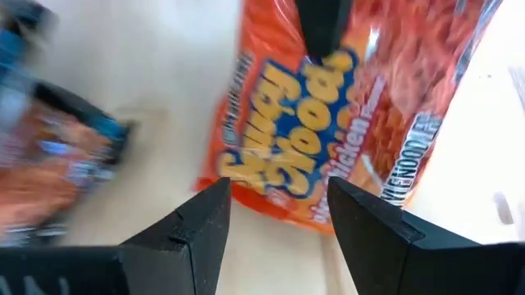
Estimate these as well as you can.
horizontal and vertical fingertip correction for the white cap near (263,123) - not found
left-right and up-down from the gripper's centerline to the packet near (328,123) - 2 cm right, then 2 cm up
